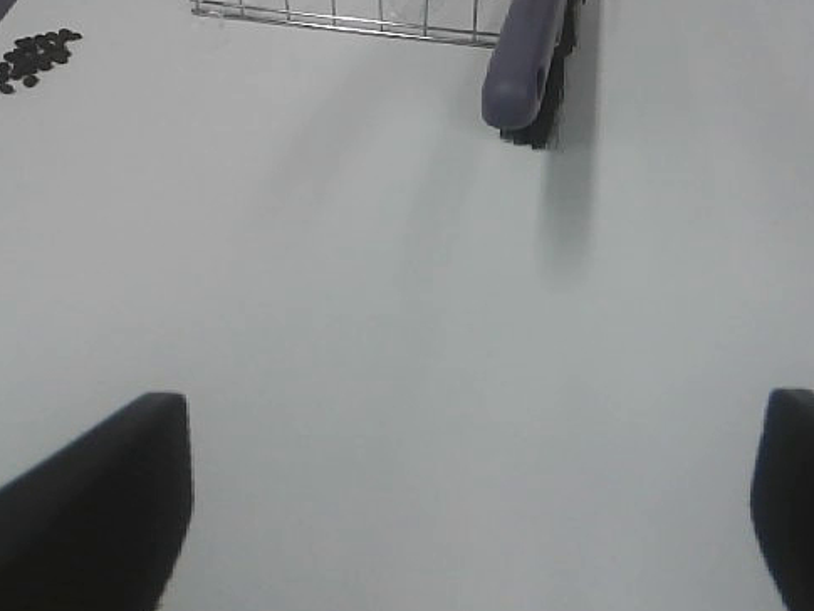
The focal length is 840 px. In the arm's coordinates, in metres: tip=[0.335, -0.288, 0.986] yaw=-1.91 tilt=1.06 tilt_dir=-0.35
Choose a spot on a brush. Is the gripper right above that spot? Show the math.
Brush: pixel (532, 9)
Spot straight below the gripper: below the picture
Gap right in the picture: about 0.042 m
Gap up in the picture: about 0.331 m
Picture right, in the arm's axes = (cos(yaw), sin(yaw)) = (cos(-1.91), sin(-1.91)) = (-0.333, -0.943)
Picture up, in the arm's axes = (-sin(yaw), cos(yaw)) = (0.943, -0.333)
Move = gap right * picture right + gap up * picture up = 0.042 * (-0.333, -0.943) + 0.331 * (0.943, -0.333) = (0.298, -0.150) m
New position = tip + move = (0.335, -0.288) + (0.298, -0.150) = (0.633, -0.438) m
Distance to move = sqrt(0.298^2 + (-0.150)^2) = 0.334 m
Lined up (within 0.02 m)? 0.334 >= 0.02, so no
